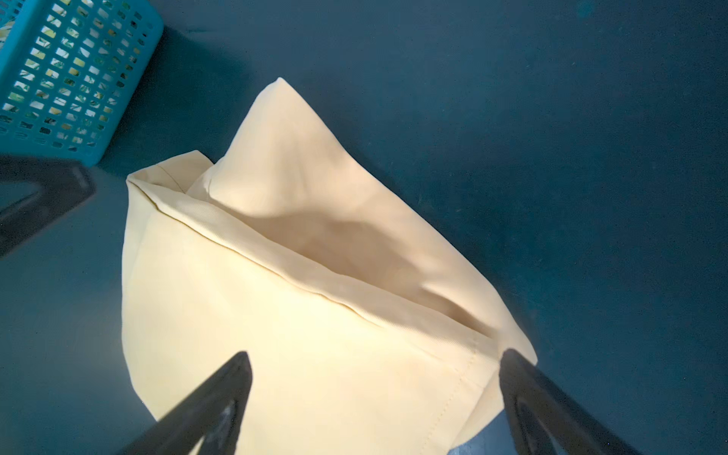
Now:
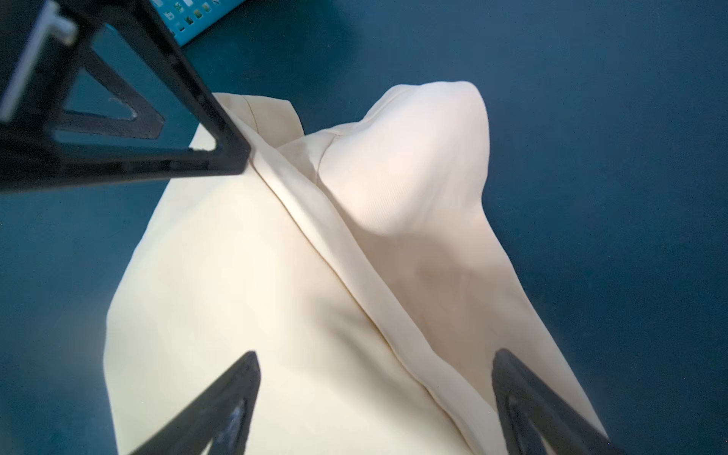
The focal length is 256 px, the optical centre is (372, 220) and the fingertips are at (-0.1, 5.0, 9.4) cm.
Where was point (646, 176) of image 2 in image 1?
[467, 69]
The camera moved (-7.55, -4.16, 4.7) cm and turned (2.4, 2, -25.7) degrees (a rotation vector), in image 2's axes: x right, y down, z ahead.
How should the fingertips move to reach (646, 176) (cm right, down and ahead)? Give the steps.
In image 1: (467, 69)
Lens distortion: small
Without the rotation = (467, 69) rotated by (-2.4, -2, 25.7) degrees = (507, 137)
Parallax in x = 507 - 646 = -139 px
Pixels from centre = 507 - 372 = 135 px
Depth = (focal length * move right - pixels from centre * move ahead) / parallax = (256 * (-7.55) - 135 * 4.7) / (-139) = (-1932.8 - 634.5) / (-139) = -2567.3 / (-139) = 18.5 cm
Right of the camera: about 19.9 cm
Down from the camera: about -3.0 cm
From the fingertips = (right, down, depth) - fingertips = (19.9, -3.0, 18.5) - (-0.1, 5.0, 9.4) = (20.0, -8.0, 9.1) cm
Would the fingertips close on that exact spot? no
